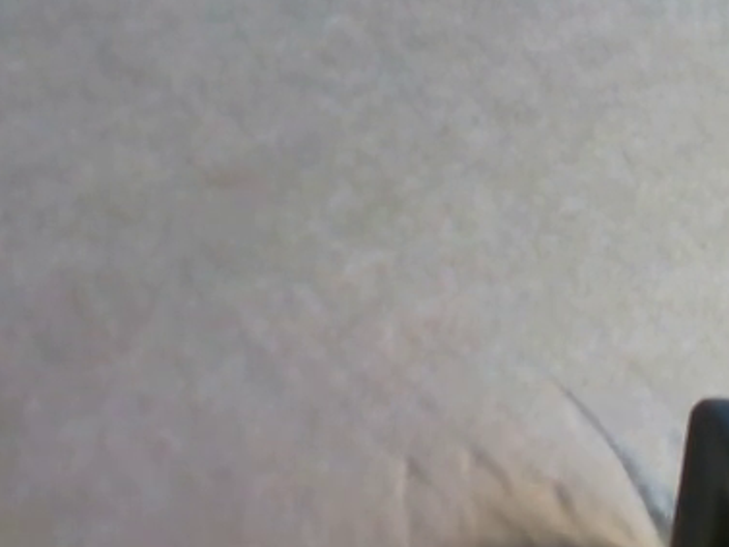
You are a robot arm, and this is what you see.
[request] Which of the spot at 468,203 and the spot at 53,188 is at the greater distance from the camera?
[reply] spot at 468,203
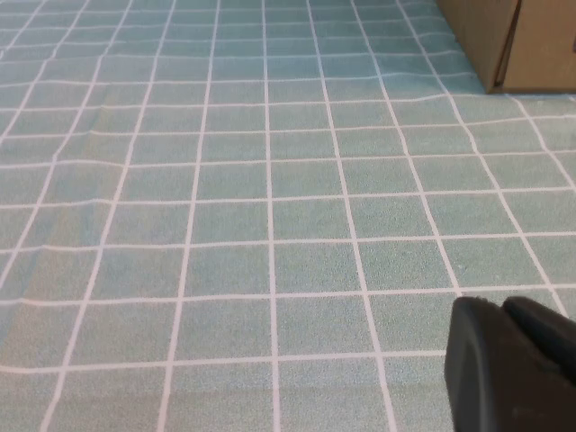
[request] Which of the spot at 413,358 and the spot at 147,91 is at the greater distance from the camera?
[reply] spot at 147,91
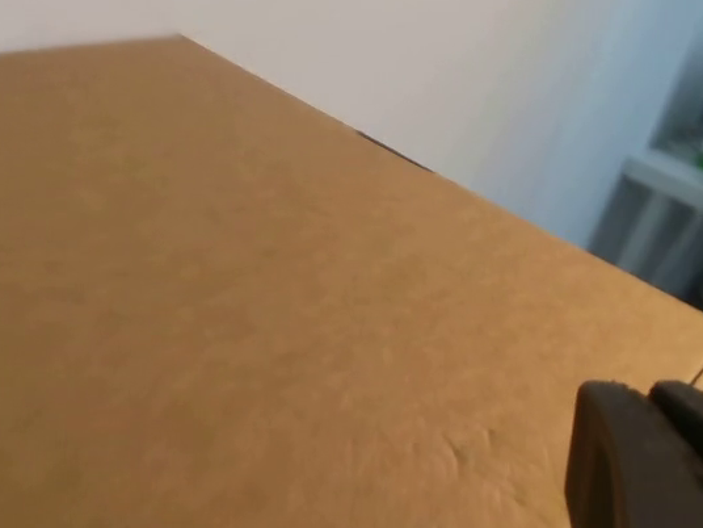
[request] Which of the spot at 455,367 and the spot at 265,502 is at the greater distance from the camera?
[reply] spot at 455,367
